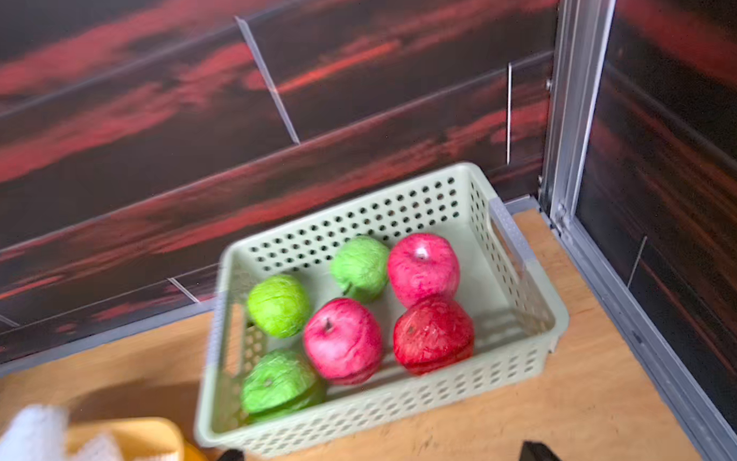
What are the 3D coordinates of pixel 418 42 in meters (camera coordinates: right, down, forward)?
(0.044, -0.153, 0.330)

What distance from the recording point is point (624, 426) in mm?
265

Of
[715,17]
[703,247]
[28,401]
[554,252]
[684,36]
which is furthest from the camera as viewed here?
[28,401]

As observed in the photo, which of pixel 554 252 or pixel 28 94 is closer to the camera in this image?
pixel 28 94

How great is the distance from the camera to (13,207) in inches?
14.84

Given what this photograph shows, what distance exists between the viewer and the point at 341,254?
0.384 metres

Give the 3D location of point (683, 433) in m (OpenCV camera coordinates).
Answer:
(0.234, 0.141, 0.253)

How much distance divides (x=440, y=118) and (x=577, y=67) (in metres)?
0.130

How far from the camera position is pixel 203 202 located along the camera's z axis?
1.327ft

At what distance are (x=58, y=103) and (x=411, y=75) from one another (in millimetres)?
307

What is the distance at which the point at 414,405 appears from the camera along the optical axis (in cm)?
29.8

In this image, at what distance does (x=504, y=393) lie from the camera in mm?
307

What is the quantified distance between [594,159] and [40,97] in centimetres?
51.6

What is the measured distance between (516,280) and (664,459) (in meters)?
0.157

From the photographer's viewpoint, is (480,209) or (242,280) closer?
(480,209)

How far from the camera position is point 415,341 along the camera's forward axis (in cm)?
29.0

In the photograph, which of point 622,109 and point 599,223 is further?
point 599,223

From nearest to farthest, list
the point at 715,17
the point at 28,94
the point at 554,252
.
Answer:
the point at 715,17 → the point at 28,94 → the point at 554,252

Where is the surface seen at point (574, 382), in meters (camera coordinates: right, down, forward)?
(0.176, 0.121, 0.297)

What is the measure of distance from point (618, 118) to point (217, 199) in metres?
0.407

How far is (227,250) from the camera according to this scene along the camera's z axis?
411mm

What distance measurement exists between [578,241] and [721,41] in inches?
8.84

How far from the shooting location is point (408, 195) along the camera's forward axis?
0.410 metres
